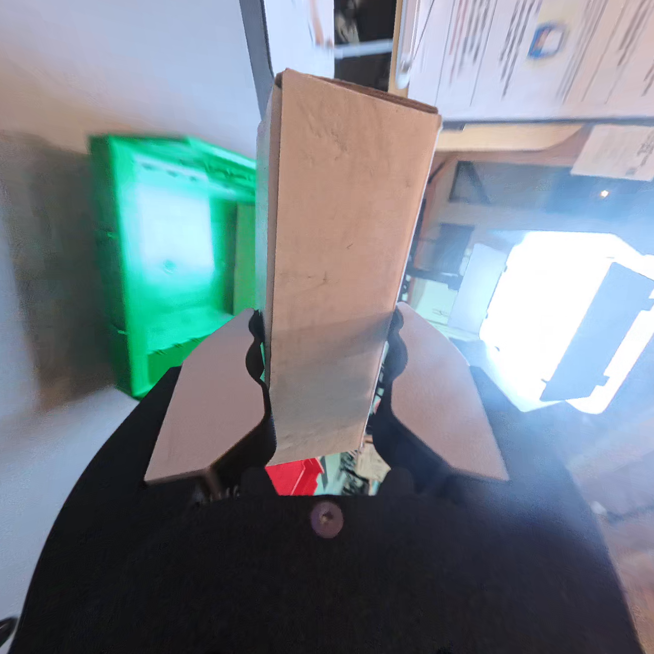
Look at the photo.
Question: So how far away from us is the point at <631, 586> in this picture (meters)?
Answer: 2.468 m

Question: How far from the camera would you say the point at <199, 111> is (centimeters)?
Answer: 27.3 cm

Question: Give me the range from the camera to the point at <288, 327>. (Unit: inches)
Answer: 4.2 in

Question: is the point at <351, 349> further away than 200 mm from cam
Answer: no

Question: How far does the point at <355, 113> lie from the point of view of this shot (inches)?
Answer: 3.1 in

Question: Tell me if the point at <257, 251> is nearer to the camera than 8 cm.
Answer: no

